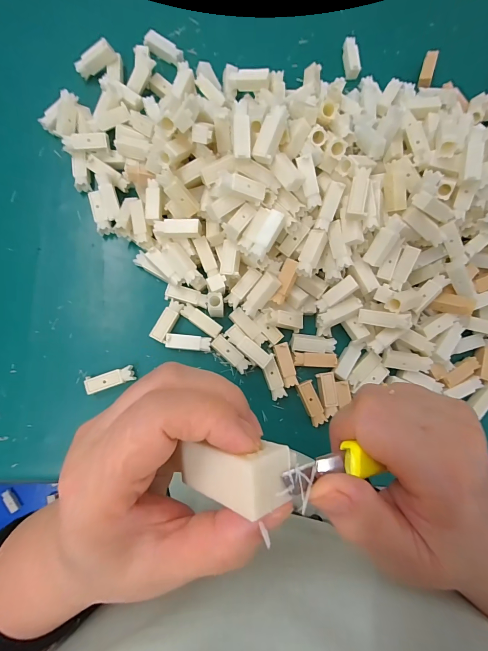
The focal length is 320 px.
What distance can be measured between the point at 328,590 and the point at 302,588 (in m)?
0.01

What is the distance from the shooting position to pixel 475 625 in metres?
0.15

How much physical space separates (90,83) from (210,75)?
194mm

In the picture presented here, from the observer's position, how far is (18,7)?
1.763 feet

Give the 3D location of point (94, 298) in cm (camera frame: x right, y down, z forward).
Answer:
(-21.3, -3.9, 45.3)

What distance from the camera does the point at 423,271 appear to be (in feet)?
1.51

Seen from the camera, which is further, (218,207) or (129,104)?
(129,104)

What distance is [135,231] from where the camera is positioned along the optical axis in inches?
17.35

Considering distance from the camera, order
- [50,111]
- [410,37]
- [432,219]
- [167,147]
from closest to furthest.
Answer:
1. [167,147]
2. [432,219]
3. [50,111]
4. [410,37]

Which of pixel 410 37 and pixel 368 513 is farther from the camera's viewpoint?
pixel 410 37

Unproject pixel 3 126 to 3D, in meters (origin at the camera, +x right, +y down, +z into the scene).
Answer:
(-0.364, -0.302, 0.482)

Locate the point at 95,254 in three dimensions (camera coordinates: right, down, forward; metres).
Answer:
(-0.218, -0.104, 0.466)

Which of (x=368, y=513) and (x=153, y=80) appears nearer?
(x=368, y=513)

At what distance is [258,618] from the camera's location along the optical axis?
0.465ft

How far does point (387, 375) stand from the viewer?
1.499ft

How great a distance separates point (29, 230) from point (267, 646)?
21.45 inches

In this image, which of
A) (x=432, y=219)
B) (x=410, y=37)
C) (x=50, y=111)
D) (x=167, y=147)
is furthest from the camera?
(x=410, y=37)

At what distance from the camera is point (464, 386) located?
46.1cm

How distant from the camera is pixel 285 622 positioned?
14.2 cm

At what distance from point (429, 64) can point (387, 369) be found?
522mm

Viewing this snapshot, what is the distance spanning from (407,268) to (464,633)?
379 mm

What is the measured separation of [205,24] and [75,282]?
487mm

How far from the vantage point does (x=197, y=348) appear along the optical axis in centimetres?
44.1
